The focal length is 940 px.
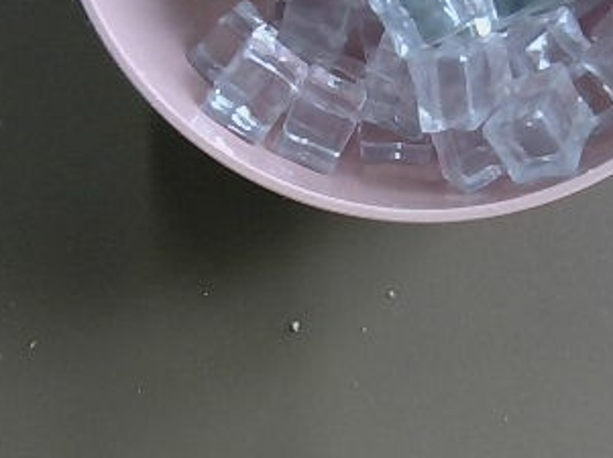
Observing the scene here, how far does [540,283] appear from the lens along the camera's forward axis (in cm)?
33.4

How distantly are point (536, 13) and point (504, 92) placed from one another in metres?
0.025

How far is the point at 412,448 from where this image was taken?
13.31 inches

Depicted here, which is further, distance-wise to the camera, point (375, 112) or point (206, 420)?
point (206, 420)

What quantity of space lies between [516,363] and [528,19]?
12.8cm

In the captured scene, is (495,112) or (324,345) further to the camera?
(324,345)

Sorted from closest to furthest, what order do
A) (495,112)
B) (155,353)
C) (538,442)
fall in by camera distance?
(495,112) < (538,442) < (155,353)

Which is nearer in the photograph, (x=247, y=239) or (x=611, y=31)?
(x=611, y=31)

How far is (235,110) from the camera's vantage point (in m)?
0.287

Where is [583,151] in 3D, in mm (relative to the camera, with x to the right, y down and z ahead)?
(76, -21, 254)

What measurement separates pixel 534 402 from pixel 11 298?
0.649ft

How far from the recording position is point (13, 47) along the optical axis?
36.6 centimetres

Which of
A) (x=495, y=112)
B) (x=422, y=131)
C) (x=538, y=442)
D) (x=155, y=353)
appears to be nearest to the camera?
(x=495, y=112)

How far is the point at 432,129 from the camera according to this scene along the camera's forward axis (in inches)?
10.63

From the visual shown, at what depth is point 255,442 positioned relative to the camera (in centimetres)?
34.7

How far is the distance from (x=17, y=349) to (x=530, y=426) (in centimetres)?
19.3

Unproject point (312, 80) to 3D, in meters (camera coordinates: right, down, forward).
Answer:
(0.002, -0.045, 0.290)

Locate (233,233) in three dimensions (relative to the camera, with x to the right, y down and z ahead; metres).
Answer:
(-0.027, 0.002, 0.351)

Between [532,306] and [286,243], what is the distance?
93 millimetres

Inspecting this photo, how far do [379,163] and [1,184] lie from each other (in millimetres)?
149

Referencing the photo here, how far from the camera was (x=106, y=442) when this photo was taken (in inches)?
13.97

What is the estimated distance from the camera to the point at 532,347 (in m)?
0.333

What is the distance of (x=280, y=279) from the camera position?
1.141 ft
